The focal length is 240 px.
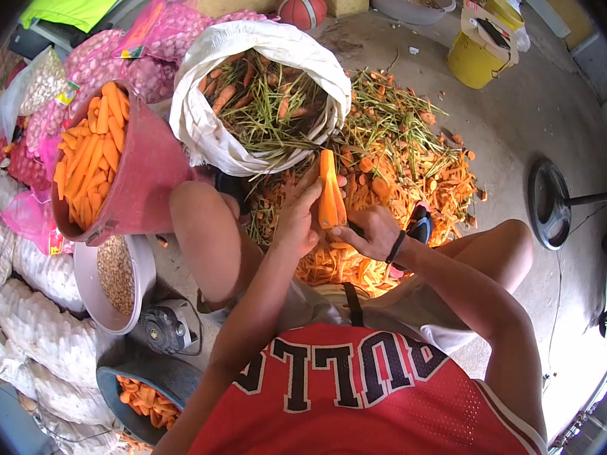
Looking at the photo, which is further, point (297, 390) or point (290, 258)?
point (290, 258)

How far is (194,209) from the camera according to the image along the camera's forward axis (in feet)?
1.210

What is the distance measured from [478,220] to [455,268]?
2.529ft

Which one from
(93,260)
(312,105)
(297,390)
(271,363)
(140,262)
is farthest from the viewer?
(93,260)

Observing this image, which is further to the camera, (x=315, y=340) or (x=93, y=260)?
(x=93, y=260)

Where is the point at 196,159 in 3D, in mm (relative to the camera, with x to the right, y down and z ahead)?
(-345, -221, 677)

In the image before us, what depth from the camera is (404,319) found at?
364 mm

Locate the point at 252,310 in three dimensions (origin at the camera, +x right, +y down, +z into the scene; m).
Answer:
(-0.077, 0.125, 0.332)

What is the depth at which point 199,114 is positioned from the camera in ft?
1.749

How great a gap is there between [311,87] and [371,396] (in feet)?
2.446

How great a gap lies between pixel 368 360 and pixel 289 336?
13.0 centimetres

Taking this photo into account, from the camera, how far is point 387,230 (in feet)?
1.131

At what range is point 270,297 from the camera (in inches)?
13.57

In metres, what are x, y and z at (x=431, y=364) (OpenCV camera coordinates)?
(0.158, 0.168, 0.220)

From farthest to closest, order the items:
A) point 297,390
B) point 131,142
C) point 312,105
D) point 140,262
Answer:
point 140,262 → point 312,105 → point 131,142 → point 297,390

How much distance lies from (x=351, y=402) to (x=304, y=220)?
0.261 m

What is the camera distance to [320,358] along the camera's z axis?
1.008ft

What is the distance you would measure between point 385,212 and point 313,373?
26.8 centimetres

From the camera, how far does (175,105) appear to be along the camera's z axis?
48.8cm

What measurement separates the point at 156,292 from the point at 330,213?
98.1cm

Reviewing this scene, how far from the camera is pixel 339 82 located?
1.662ft

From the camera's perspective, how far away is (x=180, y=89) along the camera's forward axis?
0.447m
